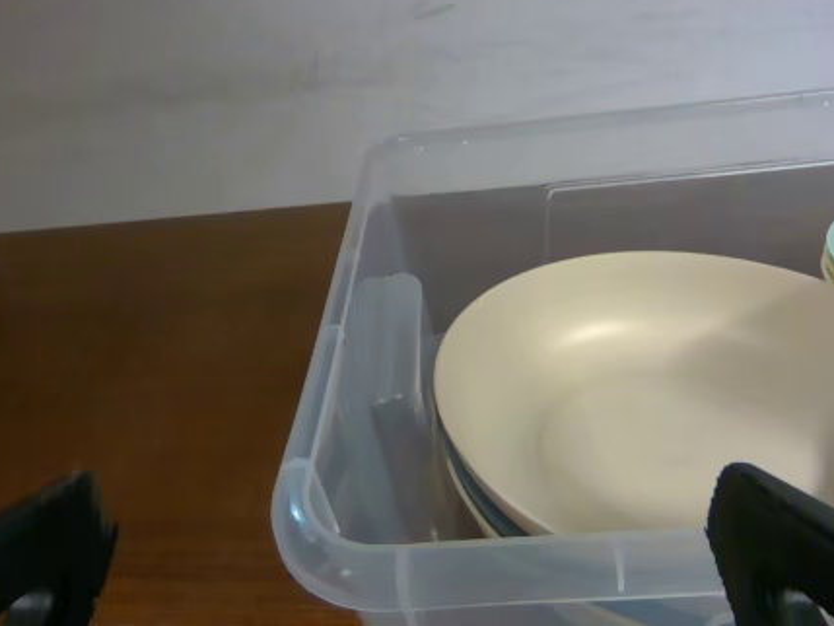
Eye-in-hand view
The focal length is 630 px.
The cream plate at (640, 366) lies roughly 25.5cm from the fingertips.
The container at (728, 177) lies ahead of the gripper tips, along the gripper axis, by 27.0cm.
Taken left-right from the claw, the container at (728, 177) is located 17.4cm to the right.
